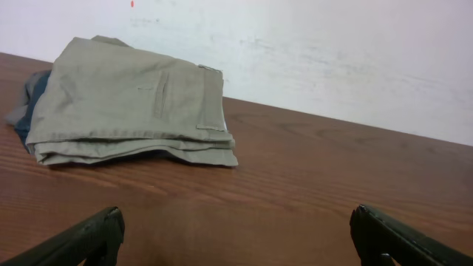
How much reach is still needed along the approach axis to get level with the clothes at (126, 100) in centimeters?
~25.6cm
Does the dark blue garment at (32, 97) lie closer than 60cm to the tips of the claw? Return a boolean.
true
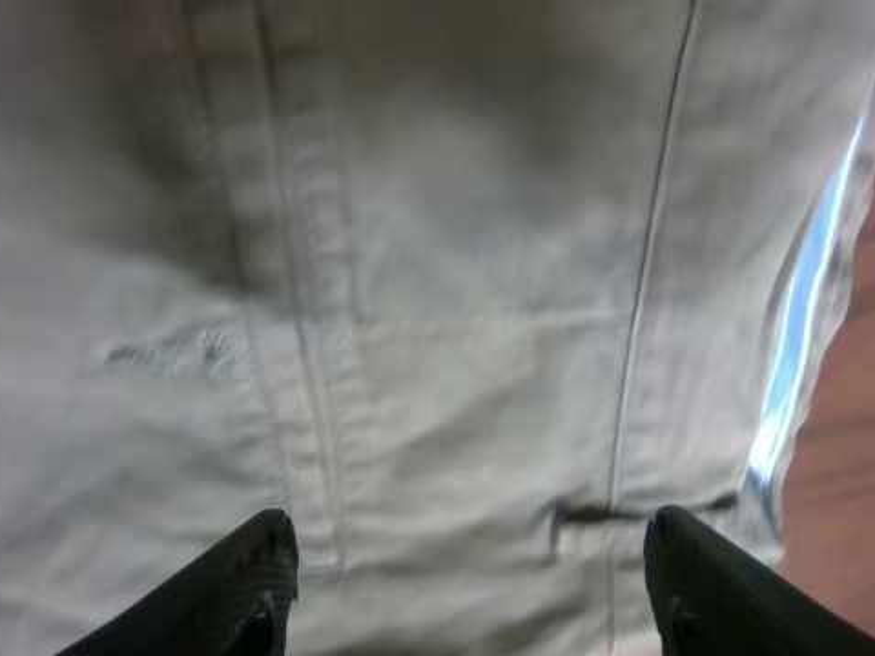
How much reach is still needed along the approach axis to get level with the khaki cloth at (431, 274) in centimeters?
~6.3cm
